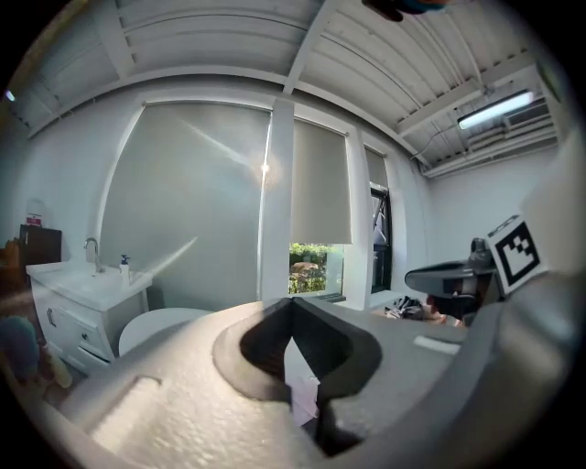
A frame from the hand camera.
Determine the distance from point column 249, row 276 to point column 263, row 202. Measure in centimetres. -> 60.6 cm
Determine the distance from point column 204, row 282 to point column 243, row 289. Measure in centimetres. -> 31.0 cm
Determine the distance from point column 311, row 145 to point column 366, row 307. Measure in centimetres. -> 185.3 cm
Which is farther from the spot the photo was taken from, point column 263, row 202 or point column 366, row 307? -> point column 366, row 307
Let me know the depth of point column 254, row 160. Measure in centimetres. -> 115.0 cm
What distance separates point column 311, row 145 from the camera? Measure in centimetres. -> 138.1 cm
